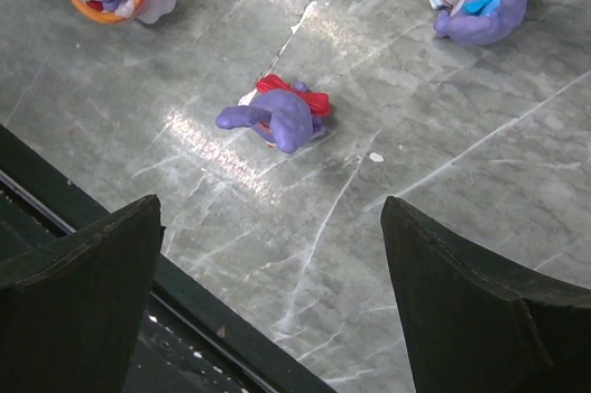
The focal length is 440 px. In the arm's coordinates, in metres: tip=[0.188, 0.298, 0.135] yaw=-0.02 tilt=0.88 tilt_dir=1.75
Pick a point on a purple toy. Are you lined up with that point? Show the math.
Purple toy: at (491, 10)
Where the gripper would land, going straight down: (326, 181)
Error right in the picture ≈ 0.081 m
Error up in the picture ≈ 0.081 m
Picture right, in the arm's axes = (cos(yaw), sin(yaw)) = (cos(-0.02), sin(-0.02)) = (1.000, -0.020)
Picture up, in the arm's axes = (-sin(yaw), cos(yaw)) = (0.020, 1.000)
Move = error right * picture right + error up * picture up = 0.081 * (1.000, -0.020) + 0.081 * (0.020, 1.000) = (0.083, 0.079) m
New position = tip + move = (0.188, 0.298) + (0.083, 0.079) = (0.271, 0.377) m
Distance to move = sqrt(0.083^2 + 0.079^2) = 0.115 m
Lined up (within 0.02 m)? 0.115 >= 0.02, so no
